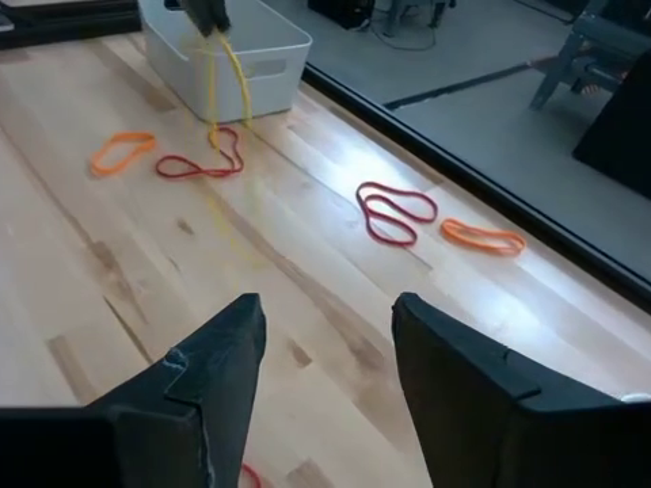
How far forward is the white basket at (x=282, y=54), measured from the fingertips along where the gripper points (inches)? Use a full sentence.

The remaining forward travel before the fingers are even with the white basket at (x=282, y=54) is 15.7in.

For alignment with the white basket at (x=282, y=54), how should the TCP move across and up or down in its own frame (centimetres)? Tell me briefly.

Move the gripper 2.1cm to the left and 7.6cm up.

